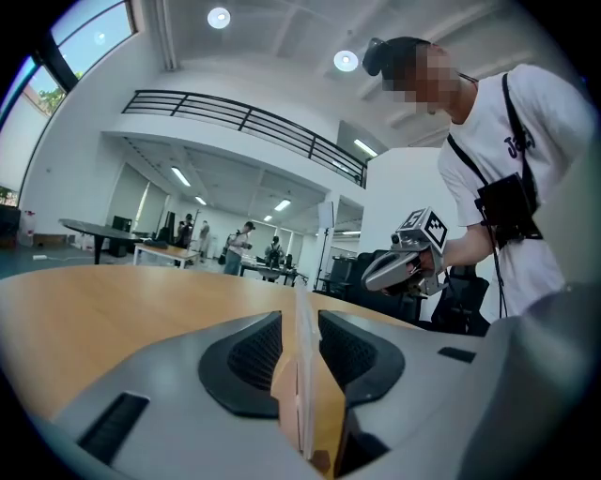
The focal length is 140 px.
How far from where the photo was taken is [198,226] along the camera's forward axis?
5245mm

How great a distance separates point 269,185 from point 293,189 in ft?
2.049

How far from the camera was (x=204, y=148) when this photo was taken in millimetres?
1822

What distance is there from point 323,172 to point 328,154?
2.194ft

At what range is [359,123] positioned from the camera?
2993mm

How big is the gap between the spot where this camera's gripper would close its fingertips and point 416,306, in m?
1.605

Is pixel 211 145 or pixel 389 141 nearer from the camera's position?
pixel 211 145

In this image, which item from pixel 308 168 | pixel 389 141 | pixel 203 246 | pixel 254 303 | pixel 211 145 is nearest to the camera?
pixel 254 303

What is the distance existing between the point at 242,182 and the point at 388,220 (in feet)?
11.428

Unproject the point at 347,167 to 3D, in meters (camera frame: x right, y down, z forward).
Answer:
(1.136, -1.848, 2.917)

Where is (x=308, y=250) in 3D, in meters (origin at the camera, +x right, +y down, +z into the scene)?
(0.417, 0.154, 5.950)

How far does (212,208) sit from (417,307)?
684.7cm

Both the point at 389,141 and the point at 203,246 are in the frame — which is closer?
the point at 389,141

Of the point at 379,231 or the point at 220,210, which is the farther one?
the point at 220,210

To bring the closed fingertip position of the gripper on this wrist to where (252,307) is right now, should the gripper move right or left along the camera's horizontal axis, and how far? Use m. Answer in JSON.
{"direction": "left", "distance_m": 0.134}

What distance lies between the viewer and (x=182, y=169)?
2.814 meters

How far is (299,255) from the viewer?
19.870 ft

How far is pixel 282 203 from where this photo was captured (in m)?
3.806

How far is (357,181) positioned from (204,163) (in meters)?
3.662

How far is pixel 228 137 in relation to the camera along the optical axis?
6.041 feet

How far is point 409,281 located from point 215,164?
12.290 feet

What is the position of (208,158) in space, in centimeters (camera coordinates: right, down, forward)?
(-192.5, -190.7, 246.0)

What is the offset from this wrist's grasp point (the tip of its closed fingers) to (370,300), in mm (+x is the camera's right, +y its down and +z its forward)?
(749, 510, 1241)

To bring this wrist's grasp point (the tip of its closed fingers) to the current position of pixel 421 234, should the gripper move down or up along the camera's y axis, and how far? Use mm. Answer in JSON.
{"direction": "up", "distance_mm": 75}

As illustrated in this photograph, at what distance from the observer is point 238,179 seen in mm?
3253

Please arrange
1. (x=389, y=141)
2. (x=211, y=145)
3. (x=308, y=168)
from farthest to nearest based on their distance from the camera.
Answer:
(x=389, y=141), (x=308, y=168), (x=211, y=145)

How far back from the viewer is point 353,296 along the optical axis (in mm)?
1562
